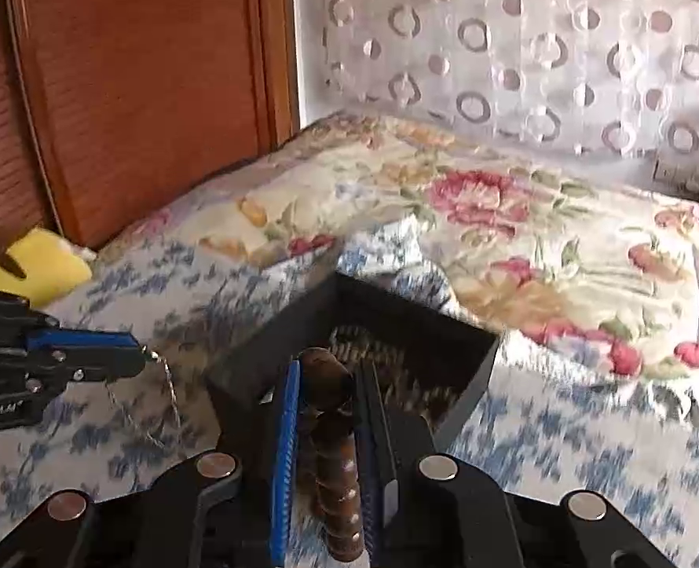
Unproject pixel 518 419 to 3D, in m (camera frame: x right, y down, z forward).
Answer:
(0.111, 0.090, 0.295)

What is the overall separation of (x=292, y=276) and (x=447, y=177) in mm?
605

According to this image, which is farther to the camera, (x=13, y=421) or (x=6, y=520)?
(x=6, y=520)

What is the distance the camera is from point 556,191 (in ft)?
3.78

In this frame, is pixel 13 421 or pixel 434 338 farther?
pixel 434 338

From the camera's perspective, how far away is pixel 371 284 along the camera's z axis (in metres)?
0.32

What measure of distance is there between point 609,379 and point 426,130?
3.352 feet

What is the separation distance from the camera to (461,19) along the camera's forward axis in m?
1.77

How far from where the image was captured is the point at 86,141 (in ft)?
2.87

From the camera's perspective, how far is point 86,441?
281 millimetres

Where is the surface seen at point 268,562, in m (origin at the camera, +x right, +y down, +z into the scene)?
(-0.012, 0.045, 0.068)

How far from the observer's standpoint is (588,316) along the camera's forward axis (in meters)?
0.77

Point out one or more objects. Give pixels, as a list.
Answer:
- thin chain [160, 408]

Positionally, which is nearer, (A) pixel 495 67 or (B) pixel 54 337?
(B) pixel 54 337

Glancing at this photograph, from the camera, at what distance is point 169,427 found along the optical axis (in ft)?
0.97

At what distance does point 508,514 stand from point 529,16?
202.9 cm

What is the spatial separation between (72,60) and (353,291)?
2.741 feet

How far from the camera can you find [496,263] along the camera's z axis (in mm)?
906
